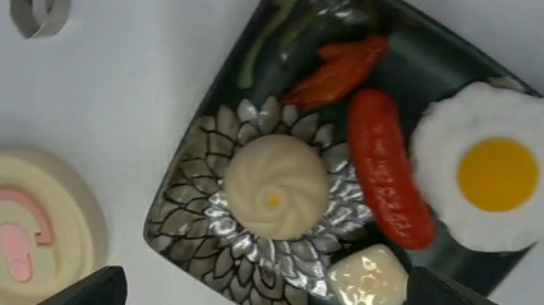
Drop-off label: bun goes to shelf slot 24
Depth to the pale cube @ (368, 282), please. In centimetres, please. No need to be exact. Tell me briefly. 28 cm or so.
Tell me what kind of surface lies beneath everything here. It's a plain, smooth, pale surface that looks white or light grey.
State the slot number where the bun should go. The bun should go to shelf slot 24.
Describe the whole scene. A dark square tray sits at an angle on a pale surface, holding a red sausage, a fried egg, a pale swirled bun and a pale block, with reddish and green pieces near the top. Grey leaf-like shapes decorate the tray around the bun. At the left are part of a round cream-coloured object with pink details and a small metallic ring-like item.
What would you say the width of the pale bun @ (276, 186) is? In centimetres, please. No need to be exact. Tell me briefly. It's about 6 cm across.
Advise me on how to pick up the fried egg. Slide something thin under its edge or grip it lightly, keeping it level so the egg isn't bent or torn.
